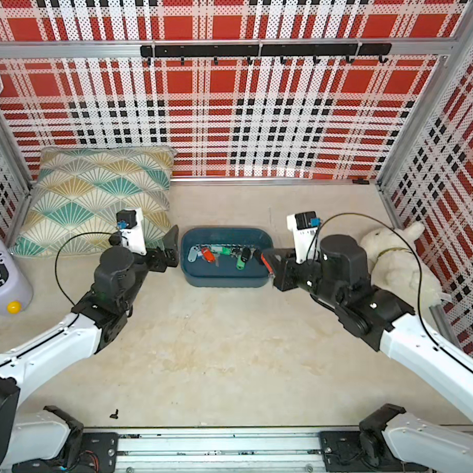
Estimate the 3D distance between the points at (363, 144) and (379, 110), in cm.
12.7
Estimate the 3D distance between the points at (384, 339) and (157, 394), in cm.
50.0
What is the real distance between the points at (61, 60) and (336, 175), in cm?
90.8
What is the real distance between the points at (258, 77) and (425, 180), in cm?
56.0
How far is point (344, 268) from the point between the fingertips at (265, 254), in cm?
22.3
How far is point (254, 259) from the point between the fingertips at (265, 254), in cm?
26.0
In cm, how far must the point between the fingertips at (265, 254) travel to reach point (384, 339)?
29.5
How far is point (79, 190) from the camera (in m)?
0.99
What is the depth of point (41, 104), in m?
1.07
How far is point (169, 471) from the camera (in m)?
0.74
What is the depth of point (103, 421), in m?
0.80
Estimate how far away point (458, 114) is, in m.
0.94
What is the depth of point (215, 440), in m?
0.78
